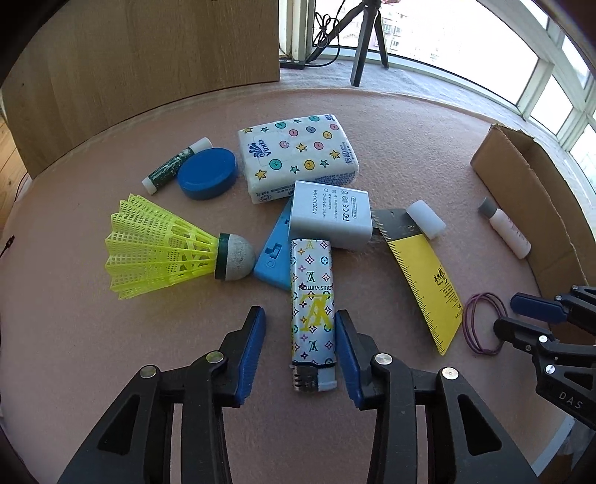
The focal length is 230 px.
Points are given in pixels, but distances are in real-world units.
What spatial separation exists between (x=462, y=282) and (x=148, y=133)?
1.187 feet

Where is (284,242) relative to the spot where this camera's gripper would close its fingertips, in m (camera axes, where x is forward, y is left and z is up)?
(0.009, 0.009, 0.042)

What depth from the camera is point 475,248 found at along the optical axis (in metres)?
0.153

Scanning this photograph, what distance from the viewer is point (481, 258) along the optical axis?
14.9 centimetres

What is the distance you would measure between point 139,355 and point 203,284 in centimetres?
6.7

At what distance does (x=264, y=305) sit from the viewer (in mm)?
130

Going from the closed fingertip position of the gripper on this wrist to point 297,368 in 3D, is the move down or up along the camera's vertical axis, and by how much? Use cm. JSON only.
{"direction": "down", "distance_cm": 2.1}

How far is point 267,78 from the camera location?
0.853 ft

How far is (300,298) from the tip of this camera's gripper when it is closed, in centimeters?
2.0

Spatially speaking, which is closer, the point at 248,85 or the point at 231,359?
the point at 231,359

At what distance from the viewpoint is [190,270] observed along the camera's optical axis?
11.1 centimetres

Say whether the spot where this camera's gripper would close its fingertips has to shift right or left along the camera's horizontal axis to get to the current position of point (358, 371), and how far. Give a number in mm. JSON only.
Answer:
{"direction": "right", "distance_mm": 22}

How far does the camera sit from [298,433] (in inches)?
3.84

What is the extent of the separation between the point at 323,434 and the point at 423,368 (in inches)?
2.81

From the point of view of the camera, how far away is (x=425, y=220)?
0.484 feet

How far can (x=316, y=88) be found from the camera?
0.245 metres

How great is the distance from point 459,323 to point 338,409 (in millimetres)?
95

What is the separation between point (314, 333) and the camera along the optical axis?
0.356 ft

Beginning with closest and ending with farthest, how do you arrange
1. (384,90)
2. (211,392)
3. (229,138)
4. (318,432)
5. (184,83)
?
(211,392) → (318,432) → (229,138) → (184,83) → (384,90)

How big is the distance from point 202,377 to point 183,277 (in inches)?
2.44

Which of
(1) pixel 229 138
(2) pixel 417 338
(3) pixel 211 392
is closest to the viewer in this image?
(3) pixel 211 392

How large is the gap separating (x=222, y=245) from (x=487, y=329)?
192mm

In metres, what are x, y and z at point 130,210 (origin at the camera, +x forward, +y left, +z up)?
(0.092, 0.086, 0.022)

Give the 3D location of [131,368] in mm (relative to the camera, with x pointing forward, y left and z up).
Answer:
(105, 109, -74)

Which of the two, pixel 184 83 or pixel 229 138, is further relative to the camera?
pixel 184 83

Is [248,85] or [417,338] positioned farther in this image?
[248,85]

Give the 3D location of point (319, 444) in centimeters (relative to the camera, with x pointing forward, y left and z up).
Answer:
(9.5, -1.1, -10.5)
